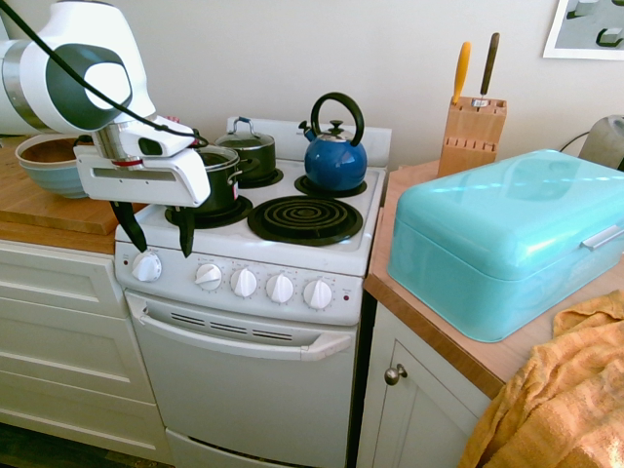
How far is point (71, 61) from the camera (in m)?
0.37
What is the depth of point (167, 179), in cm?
52.8
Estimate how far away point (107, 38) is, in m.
0.43
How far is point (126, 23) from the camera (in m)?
0.46
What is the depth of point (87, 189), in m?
0.58
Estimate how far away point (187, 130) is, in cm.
52.2
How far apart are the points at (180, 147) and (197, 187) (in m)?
0.06
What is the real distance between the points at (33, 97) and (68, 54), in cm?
5.5
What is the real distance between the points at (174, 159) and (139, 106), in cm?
7.8
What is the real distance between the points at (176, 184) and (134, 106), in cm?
11.0
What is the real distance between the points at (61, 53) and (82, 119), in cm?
6.2
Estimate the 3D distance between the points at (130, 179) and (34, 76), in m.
0.20
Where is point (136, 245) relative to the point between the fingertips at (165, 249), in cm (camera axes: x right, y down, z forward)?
-4.5, -0.6, -0.3
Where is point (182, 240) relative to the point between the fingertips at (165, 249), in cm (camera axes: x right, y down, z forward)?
4.1, -1.5, -3.6
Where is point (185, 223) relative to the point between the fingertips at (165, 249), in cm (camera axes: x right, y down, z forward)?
4.9, -4.0, -4.7
